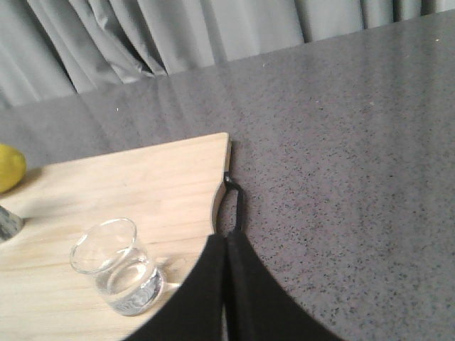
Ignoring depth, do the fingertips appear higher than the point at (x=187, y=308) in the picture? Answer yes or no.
Yes.

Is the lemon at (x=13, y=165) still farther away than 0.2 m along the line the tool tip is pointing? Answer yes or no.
Yes.

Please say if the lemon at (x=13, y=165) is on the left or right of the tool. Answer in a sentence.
Relative to the gripper, the lemon at (x=13, y=165) is on the left.

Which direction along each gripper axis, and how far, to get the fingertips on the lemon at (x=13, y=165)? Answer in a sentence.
Move the gripper 0.276 m left, 0.091 m down and 0.329 m forward.

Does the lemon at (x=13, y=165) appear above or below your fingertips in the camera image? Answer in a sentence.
In the camera image, the lemon at (x=13, y=165) is above the fingertips.

